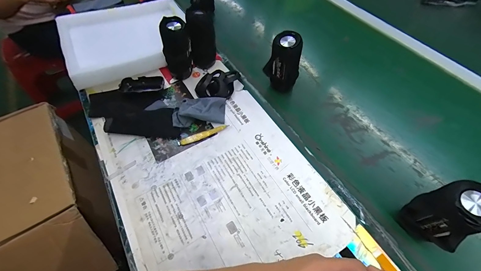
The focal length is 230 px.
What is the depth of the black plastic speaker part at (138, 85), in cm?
58.8
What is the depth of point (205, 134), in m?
0.510
